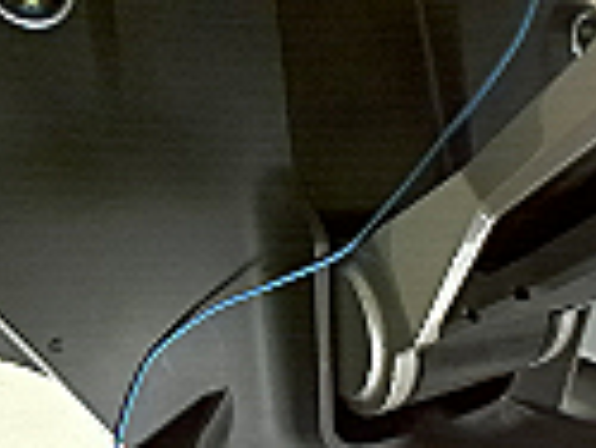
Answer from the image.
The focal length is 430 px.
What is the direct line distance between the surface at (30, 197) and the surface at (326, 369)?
9.6 in
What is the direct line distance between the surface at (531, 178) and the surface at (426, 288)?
3.6 in
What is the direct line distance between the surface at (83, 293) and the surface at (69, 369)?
2.1 in
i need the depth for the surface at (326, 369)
12.4 in
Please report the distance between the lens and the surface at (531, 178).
7.9 in
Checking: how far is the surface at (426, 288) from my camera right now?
10.4 in
